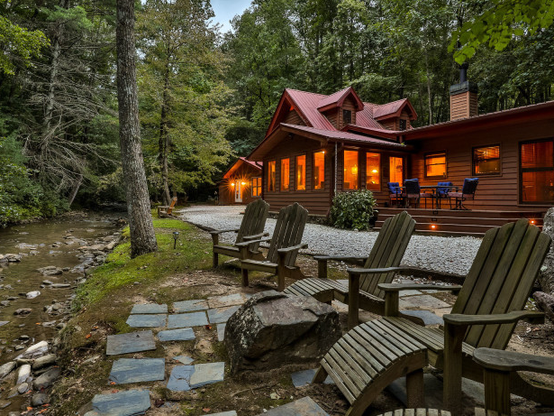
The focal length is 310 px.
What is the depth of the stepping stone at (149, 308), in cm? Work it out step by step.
Opposite edges: (131, 309), (167, 308)
Physical span: about 38.5 cm
Apparent span = sqrt((167 - 131)^2 + (309 - 308)^2) = 36 px
Depth = focal length * physical span / apparent span = 310 * 38.5 / 36 = 331.5 cm
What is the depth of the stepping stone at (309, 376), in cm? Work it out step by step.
Opposite edges: (292, 381), (331, 378)
Physical span: about 26.2 cm
Apparent span = sqrt((331 - 292)^2 + (381 - 378)^2) = 39 px
Depth = focal length * physical span / apparent span = 310 * 26.2 / 39 = 208.3 cm
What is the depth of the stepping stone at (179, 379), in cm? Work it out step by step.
Opposite edges: (166, 387), (191, 387)
Physical span: about 16.2 cm
Apparent span = 191 - 166 = 25 px
Depth = focal length * physical span / apparent span = 310 * 16.2 / 25 = 200.9 cm
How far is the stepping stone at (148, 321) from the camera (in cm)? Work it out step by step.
Opposite edges: (126, 321), (166, 320)
Physical span: about 38.8 cm
Apparent span = sqrt((166 - 126)^2 + (321 - 320)^2) = 40 px
Depth = focal length * physical span / apparent span = 310 * 38.8 / 40 = 300.7 cm
